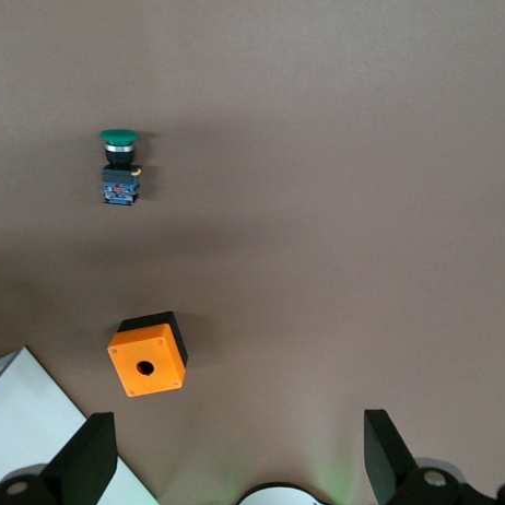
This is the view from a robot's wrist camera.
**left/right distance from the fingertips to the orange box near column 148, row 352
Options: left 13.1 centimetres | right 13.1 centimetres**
left 13.1 centimetres

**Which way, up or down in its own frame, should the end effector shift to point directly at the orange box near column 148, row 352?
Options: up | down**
down

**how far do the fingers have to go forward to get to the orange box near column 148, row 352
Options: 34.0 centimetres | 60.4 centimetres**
34.0 centimetres

